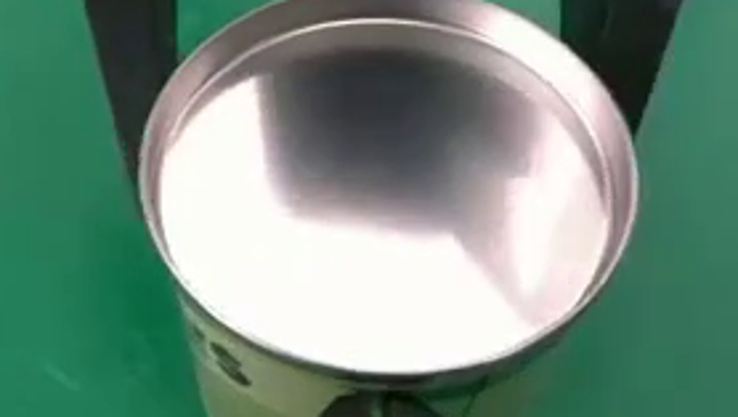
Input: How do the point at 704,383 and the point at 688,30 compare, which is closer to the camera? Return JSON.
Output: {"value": "point at 704,383"}
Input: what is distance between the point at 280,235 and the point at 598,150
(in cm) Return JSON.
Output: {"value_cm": 4.6}
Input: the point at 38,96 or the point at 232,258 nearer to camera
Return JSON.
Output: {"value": "point at 232,258"}
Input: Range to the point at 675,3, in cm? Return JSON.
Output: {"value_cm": 14.0}
